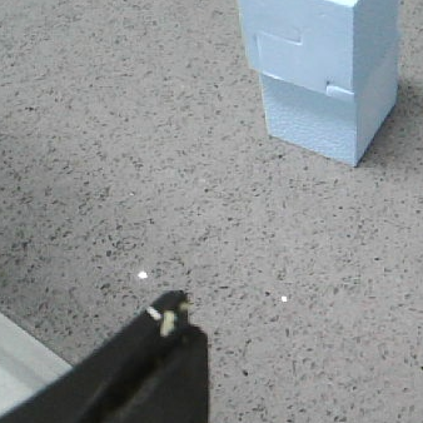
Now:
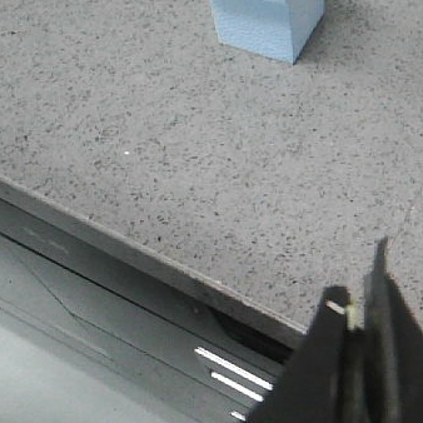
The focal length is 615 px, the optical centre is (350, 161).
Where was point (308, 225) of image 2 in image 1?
[363, 401]
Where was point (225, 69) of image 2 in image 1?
[273, 169]
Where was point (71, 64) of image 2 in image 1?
[92, 152]
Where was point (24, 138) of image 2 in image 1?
[23, 245]
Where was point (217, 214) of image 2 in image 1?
[245, 373]
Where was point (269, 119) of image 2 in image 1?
[321, 240]
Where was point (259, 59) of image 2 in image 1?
[314, 158]
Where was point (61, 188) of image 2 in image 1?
[57, 319]
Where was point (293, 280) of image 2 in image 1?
out of view
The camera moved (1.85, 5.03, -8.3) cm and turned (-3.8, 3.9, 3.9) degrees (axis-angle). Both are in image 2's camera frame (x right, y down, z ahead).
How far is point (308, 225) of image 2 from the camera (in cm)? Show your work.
In image 1: (363, 401)
Lens distortion: small
With the camera's turn undone = (363, 401) rotated by (3.8, -3.9, -3.9) degrees = (336, 355)
Shift in y = 355 − 225 = 130 px
Pixels from centre = 355 − 161 = 194 px
Depth = (focal length × move down − pixels from centre × move ahead) ÷ shift = (615 × 5.03 − 194 × (-8.3)) ÷ 130 = (3093.45 − (-1610.2)) ÷ 130 = 4703.65 ÷ 130 = 36.2 cm
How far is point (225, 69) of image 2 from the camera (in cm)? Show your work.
In image 1: (273, 169)
Lens distortion: small
With the camera's turn undone = (273, 169) rotated by (3.8, -3.9, -3.9) degrees = (229, 135)
Shift in y = 135 − 69 = 66 px
Pixels from centre = 135 − 161 = -26 px
Depth = (focal length × move down − pixels from centre × move ahead) ÷ shift = (615 × 5.03 − (-26) × (-8.3)) ÷ 66 = (3093.45 − 215.8) ÷ 66 = 2877.65 ÷ 66 = 43.6 cm
